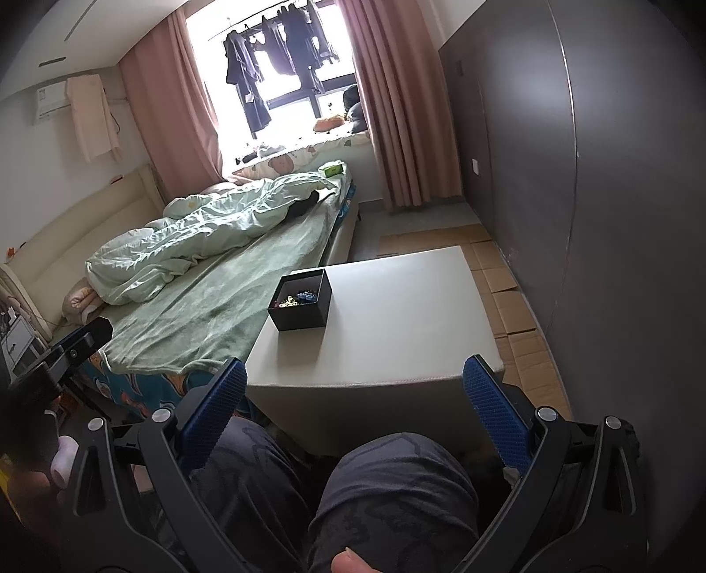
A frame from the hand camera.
Of the pair the spot at pixel <361, 62> and the spot at pixel <358, 147>, the one farther out is the spot at pixel <358, 147>.
Seen from the camera, the spot at pixel <517, 179> lies at a depth of 2.9 ft.
From the viewpoint of this photo, the spot at pixel <184, 249> is 3.3 ft away.
The distance from the camera to the spot at pixel <463, 140> comes out to 5.0 ft.
The camera sees the spot at pixel <361, 63> at a depth of 4.5 ft.
From where the picture was taken, the spot at pixel <574, 186> is about 1.6 ft away.
